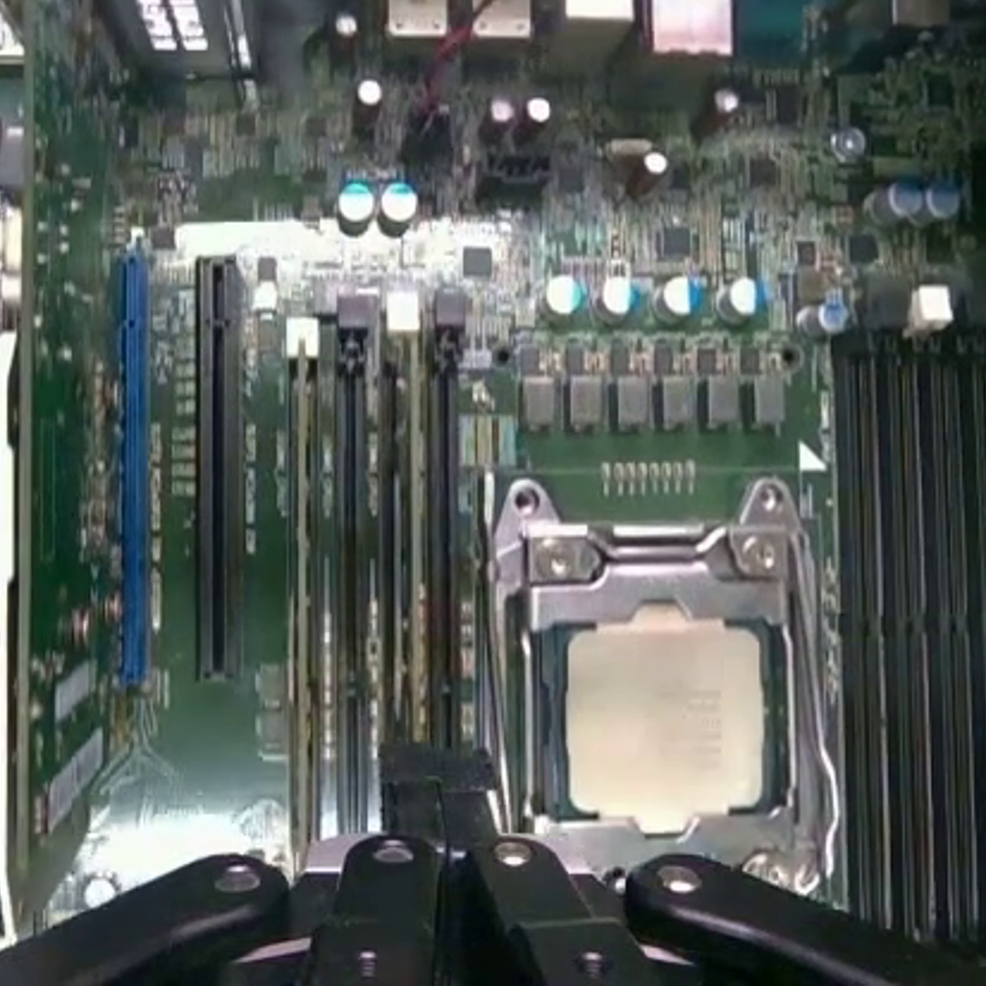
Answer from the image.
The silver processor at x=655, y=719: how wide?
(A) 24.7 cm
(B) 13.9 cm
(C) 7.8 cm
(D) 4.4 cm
(D)
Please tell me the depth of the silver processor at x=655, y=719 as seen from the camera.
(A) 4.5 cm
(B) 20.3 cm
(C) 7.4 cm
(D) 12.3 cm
(B)
